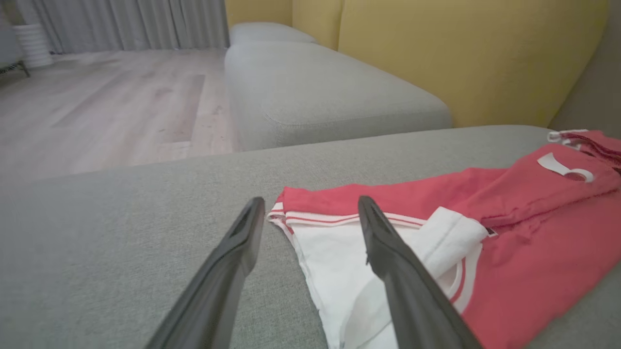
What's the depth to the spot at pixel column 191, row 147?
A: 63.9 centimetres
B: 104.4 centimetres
B
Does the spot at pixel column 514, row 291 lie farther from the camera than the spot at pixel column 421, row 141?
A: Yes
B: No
B
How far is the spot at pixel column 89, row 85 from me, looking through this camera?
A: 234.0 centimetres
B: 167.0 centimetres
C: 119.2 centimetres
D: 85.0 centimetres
B
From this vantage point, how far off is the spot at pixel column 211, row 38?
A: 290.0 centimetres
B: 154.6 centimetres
A
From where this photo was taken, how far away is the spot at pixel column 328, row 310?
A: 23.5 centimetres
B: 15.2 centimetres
B
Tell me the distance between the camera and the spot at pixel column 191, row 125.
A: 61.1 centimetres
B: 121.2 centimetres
B
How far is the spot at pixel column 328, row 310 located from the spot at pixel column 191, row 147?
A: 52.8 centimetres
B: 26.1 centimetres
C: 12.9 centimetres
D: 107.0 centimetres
D
